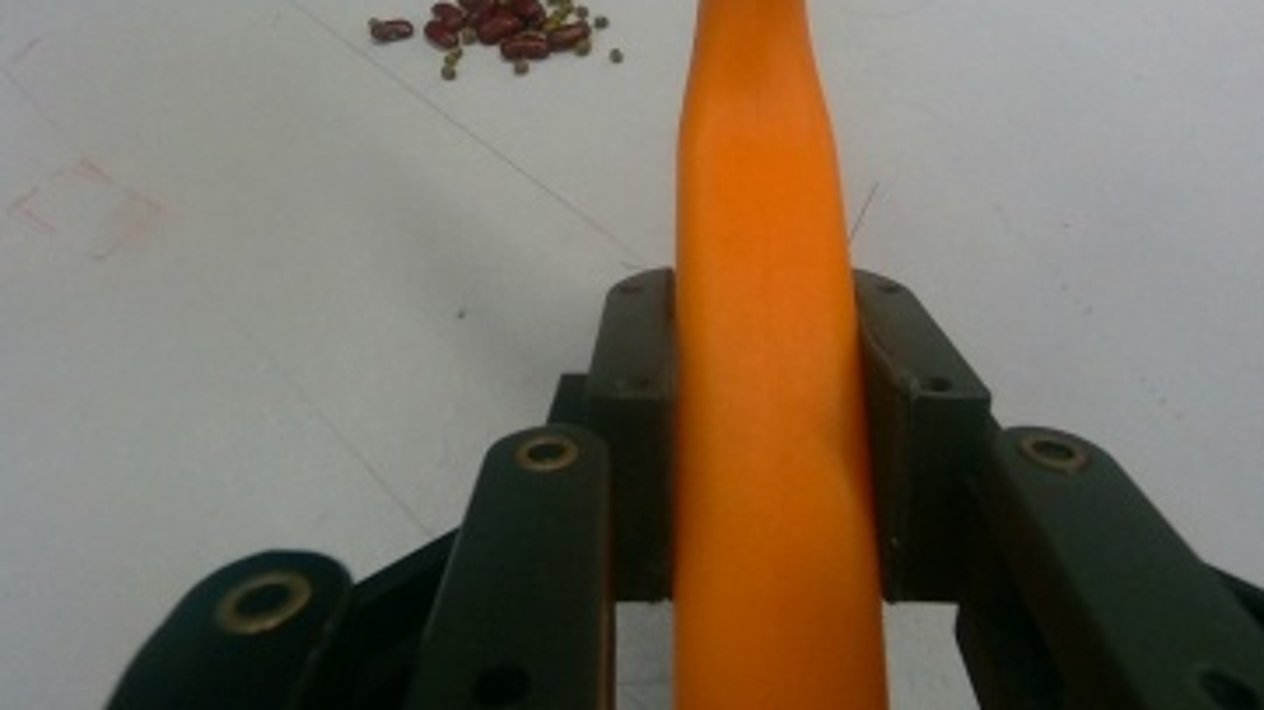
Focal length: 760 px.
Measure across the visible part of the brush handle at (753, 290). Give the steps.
Real size ≈ 2.2 cm
Opposite edges: (674, 290), (852, 290)
Apparent size = 852 - 674 = 178 px
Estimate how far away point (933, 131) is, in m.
0.25
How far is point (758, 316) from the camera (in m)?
0.09
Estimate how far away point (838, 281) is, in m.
0.09
